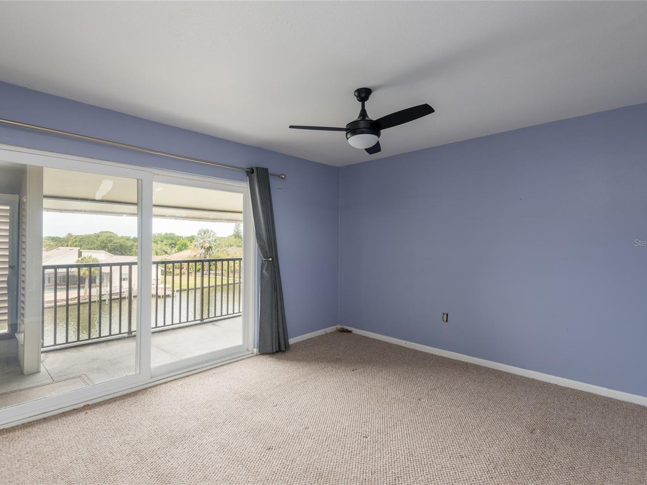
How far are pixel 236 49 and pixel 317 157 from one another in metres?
2.60

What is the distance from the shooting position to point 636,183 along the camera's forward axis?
2.92 meters

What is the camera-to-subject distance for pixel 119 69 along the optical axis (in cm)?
219

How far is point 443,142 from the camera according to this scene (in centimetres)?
394

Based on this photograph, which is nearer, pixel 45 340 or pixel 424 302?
pixel 45 340

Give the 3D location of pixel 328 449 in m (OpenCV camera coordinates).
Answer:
(0.03, 1.36, 2.16)

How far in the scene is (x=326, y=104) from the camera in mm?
2819

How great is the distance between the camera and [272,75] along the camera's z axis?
2307 mm

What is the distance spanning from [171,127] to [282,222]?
170cm

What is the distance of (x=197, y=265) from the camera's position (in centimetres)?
455

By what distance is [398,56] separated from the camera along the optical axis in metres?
2.11

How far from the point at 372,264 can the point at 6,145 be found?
4.00 meters

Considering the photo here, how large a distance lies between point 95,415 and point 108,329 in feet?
2.35

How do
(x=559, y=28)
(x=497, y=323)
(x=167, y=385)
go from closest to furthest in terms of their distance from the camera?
(x=559, y=28) < (x=167, y=385) < (x=497, y=323)

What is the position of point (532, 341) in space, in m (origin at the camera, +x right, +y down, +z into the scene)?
(2.10, 1.00, 3.41)

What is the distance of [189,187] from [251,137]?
0.88m

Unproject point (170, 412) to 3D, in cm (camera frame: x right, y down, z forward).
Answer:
(-123, 136, 259)

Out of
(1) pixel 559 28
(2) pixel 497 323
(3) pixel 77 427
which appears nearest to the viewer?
(1) pixel 559 28

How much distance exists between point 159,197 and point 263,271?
4.65ft

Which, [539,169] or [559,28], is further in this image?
[539,169]

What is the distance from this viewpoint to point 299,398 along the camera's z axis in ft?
9.37

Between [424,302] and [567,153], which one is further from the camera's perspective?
[424,302]

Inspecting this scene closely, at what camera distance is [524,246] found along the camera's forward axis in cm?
347
